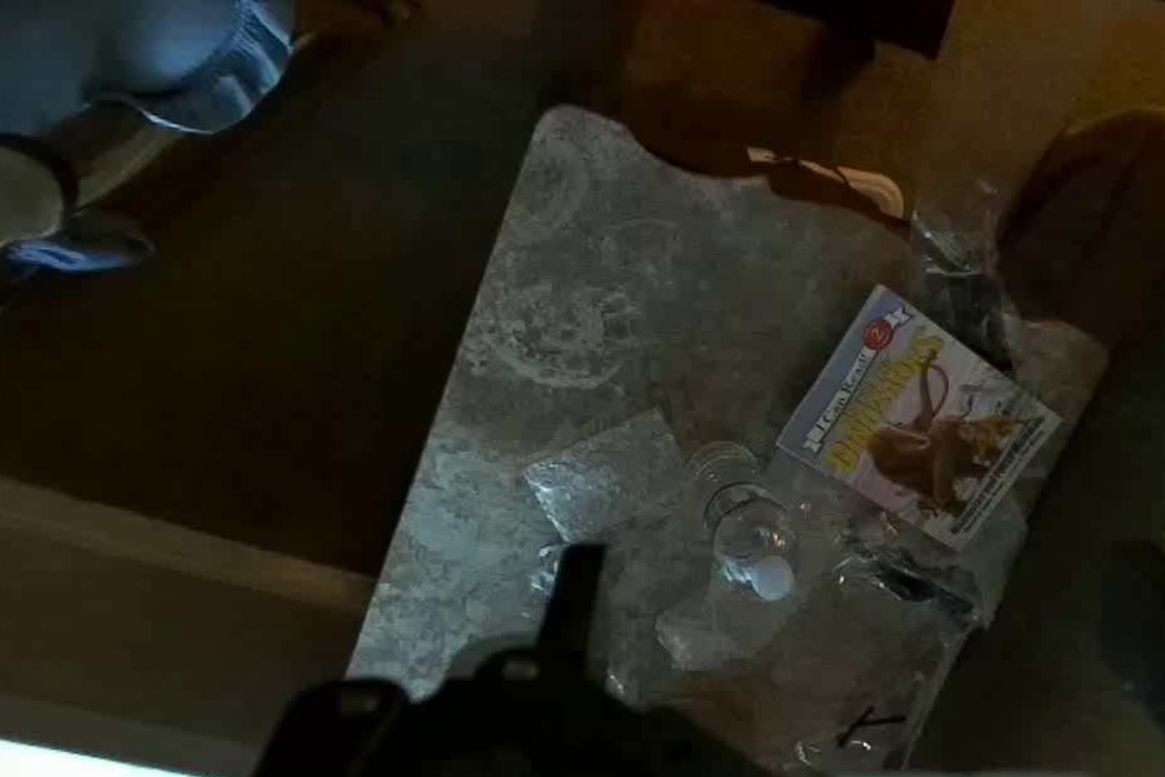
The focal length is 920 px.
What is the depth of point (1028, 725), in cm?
82.3
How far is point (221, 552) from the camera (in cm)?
132.8
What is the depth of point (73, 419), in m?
1.25
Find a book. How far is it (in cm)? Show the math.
Pixel: (916, 423)
Endpoints: (870, 499), (971, 350)
Apparent span = sqrt((971 - 870)^2 + (499 - 350)^2) = 180 px
Actual span ≈ 15.1 cm
Depth = focal length * actual span / apparent span = 920 * 15.1 / 180 = 77.2 cm
